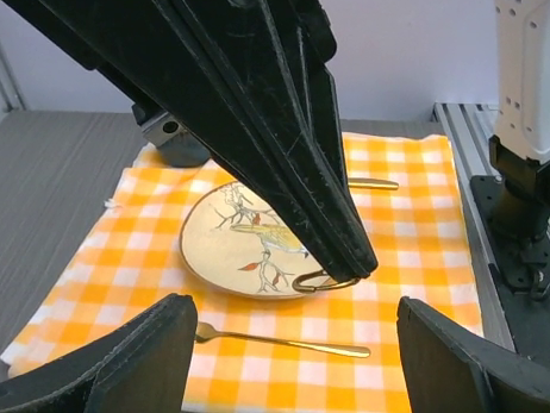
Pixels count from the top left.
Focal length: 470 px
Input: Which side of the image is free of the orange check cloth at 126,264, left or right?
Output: right
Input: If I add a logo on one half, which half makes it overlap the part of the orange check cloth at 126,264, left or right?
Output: left
